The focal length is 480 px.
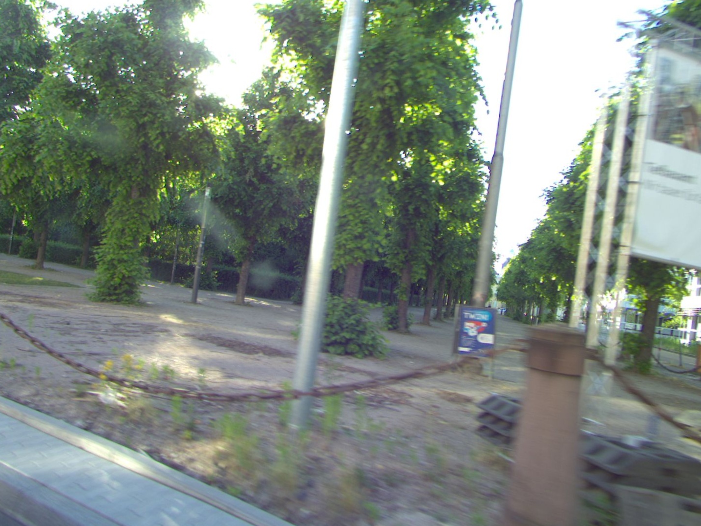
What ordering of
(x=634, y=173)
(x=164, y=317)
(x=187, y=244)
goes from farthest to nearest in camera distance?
1. (x=187, y=244)
2. (x=164, y=317)
3. (x=634, y=173)

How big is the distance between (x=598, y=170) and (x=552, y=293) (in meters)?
32.2

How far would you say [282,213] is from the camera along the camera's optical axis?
1864cm

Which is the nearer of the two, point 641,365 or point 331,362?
point 331,362

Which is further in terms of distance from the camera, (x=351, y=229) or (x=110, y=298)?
(x=110, y=298)

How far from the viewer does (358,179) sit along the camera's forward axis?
10.0 m

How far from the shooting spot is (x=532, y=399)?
773cm

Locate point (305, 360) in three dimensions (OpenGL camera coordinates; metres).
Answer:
(-0.77, -1.56, -7.96)

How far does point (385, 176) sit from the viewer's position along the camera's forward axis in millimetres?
9838

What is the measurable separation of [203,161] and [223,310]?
15.3 feet

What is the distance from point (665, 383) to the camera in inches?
506

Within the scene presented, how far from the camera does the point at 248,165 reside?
1809 centimetres

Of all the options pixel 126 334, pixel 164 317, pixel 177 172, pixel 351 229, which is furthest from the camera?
pixel 177 172

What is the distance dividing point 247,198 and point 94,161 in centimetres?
673

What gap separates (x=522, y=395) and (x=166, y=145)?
32.9 feet

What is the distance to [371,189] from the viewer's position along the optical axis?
32.7ft

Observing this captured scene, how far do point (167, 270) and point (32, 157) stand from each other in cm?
2576

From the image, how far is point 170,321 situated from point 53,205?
1830 centimetres

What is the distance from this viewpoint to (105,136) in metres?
13.2

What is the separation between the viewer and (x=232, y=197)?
56.7 feet

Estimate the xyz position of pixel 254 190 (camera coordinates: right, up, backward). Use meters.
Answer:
(-3.85, 2.78, -19.17)

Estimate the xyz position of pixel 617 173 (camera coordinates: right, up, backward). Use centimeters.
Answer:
(192, 62, -363)

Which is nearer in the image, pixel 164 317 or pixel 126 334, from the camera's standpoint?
pixel 126 334
